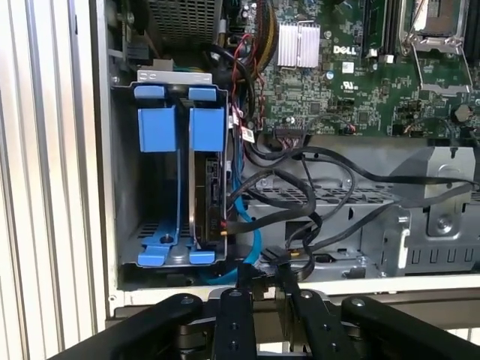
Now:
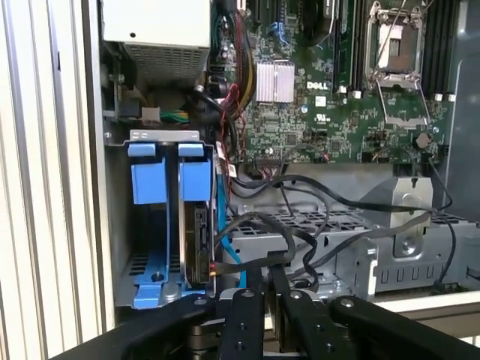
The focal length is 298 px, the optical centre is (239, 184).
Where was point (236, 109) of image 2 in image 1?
[255, 68]
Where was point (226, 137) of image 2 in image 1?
[243, 102]
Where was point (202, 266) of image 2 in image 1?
[212, 223]
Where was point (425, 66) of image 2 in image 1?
[469, 29]
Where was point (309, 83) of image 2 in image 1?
[336, 47]
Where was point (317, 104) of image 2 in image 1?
[344, 71]
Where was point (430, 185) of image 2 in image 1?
[472, 156]
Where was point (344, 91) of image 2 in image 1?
[375, 54]
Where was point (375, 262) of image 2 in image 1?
[407, 231]
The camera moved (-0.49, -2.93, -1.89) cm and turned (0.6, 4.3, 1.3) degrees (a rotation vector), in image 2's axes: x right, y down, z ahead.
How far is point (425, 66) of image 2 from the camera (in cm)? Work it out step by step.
In image 1: (469, 29)
Lens distortion: small
With the camera's turn undone = (469, 29) rotated by (-0.6, -4.3, -1.3) degrees = (431, 36)
Disparity in y = 36 - 66 = -30 px
Pixels from centre = 36 - 184 = -148 px
Depth = (focal length * move down - pixels from centre * move ahead) / disparity = (298 * (-2.93) - (-148) * (-1.89)) / (-30) = (-873.14 - 279.72) / (-30) = -1152.86 / (-30) = 38.4 cm
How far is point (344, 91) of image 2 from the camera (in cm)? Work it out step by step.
In image 1: (375, 54)
Lens distortion: small
With the camera's turn undone = (375, 54) rotated by (-0.6, -4.3, -1.3) degrees = (345, 59)
Disparity in y = 59 - 91 = -32 px
Pixels from centre = 59 - 184 = -125 px
Depth = (focal length * move down - pixels from centre * move ahead) / disparity = (298 * (-2.93) - (-125) * (-1.89)) / (-32) = (-873.14 - 236.25) / (-32) = -1109.39 / (-32) = 34.7 cm
